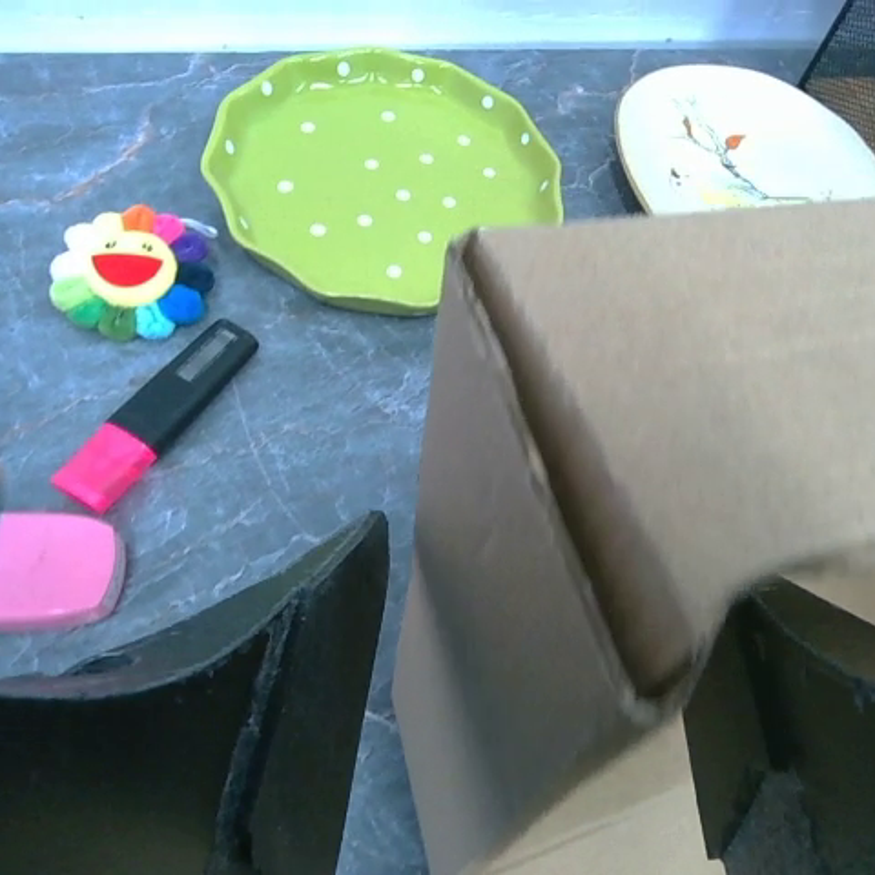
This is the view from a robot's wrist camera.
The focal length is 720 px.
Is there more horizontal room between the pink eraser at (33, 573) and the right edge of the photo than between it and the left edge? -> yes
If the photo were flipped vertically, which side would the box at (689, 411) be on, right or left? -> right
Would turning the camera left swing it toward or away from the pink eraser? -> toward
